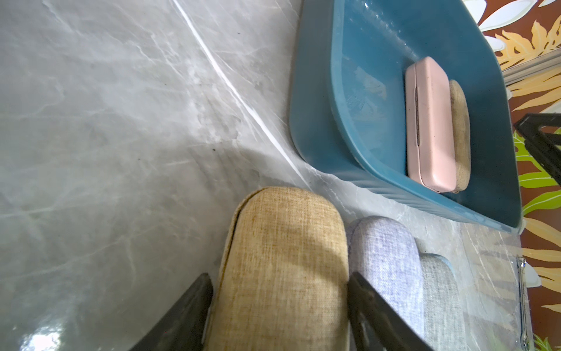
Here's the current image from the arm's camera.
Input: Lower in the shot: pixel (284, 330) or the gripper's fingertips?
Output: pixel (284, 330)
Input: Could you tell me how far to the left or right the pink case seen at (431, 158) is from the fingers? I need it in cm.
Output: 18.0 cm right
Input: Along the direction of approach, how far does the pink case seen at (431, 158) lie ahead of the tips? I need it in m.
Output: 0.152 m
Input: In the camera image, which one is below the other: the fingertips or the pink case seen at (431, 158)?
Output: the fingertips
